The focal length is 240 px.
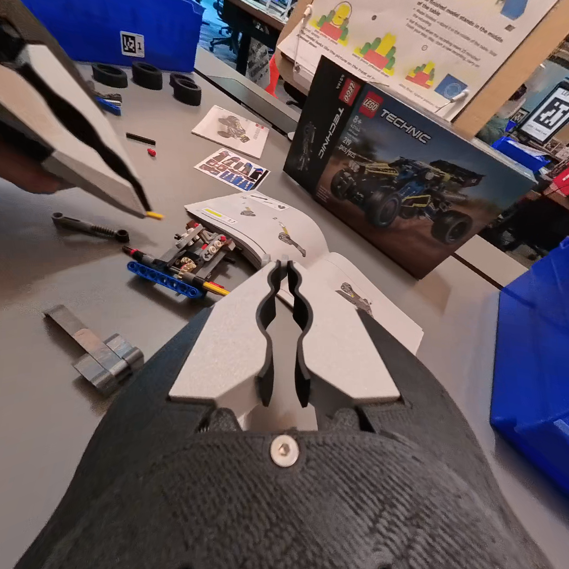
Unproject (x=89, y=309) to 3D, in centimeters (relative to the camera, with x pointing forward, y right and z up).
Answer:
(15.6, -12.7, -1.6)

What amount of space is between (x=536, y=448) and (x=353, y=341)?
8.57 inches

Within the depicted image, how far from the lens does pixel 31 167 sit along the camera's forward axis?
0.143m

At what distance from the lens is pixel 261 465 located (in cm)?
4.8

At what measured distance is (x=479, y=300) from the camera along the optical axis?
0.337 meters

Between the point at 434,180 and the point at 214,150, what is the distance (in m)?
0.287

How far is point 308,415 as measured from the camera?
0.532ft

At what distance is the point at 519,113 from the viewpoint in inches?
92.97

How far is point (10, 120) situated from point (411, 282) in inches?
14.22

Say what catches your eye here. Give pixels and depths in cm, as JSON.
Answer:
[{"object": "black spring strut", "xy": [89, 229], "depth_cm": 18.6}, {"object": "grey table", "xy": [46, 277], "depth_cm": 15.9}, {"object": "blue beam", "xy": [166, 278], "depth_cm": 16.6}, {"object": "blue bin", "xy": [535, 369], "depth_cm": 20.7}]

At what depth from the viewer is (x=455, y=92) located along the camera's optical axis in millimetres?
314

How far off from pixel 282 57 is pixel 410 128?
0.938 ft

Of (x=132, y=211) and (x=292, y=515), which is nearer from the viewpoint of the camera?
(x=292, y=515)

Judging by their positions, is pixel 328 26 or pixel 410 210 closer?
pixel 410 210

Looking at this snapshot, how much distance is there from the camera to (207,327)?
0.086 m

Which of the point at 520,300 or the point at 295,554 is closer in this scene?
the point at 295,554

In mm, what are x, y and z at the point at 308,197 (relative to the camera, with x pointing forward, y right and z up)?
(354, 36, 129)

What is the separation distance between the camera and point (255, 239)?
216mm
